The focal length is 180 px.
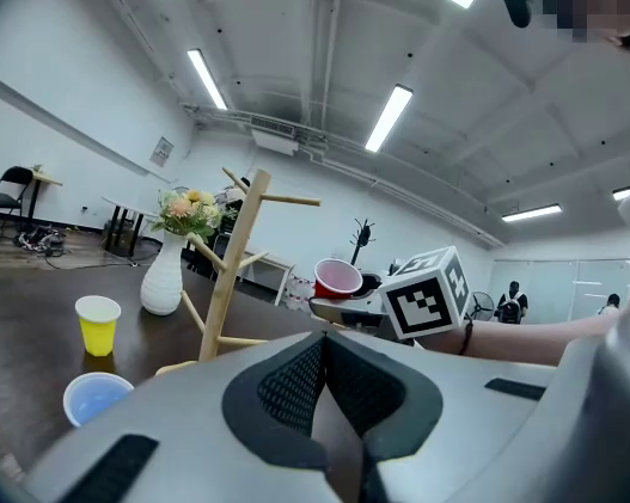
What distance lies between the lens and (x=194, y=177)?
336.6 centimetres

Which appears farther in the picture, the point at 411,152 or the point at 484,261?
the point at 484,261

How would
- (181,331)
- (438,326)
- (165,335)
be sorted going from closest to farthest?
(438,326) → (165,335) → (181,331)

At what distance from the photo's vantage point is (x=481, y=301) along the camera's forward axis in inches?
124.04

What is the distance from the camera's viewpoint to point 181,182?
131.75 inches

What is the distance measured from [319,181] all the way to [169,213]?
347.6 cm

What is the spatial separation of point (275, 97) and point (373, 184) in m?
2.39

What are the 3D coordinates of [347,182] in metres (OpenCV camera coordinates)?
(0.658, -1.422, 3.509)

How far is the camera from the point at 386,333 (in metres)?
0.20

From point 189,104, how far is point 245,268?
3.49 meters

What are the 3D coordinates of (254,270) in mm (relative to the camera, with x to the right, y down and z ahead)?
(-1175, 374, 3395)

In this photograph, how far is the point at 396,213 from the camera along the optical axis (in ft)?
11.49

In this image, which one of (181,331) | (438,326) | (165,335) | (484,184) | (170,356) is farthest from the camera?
(484,184)

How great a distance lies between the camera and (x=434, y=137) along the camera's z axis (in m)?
2.48

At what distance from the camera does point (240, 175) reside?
3433 millimetres

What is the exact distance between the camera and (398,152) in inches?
124.99

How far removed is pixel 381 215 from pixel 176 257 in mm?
3626

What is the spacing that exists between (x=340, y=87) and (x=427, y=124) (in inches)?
60.54

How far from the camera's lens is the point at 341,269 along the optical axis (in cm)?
29.4

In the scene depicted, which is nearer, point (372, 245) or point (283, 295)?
point (283, 295)

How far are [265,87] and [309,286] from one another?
3.50 meters

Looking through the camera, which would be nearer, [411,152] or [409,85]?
[409,85]

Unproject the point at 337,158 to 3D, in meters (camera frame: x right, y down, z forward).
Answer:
(0.451, -1.875, 3.347)
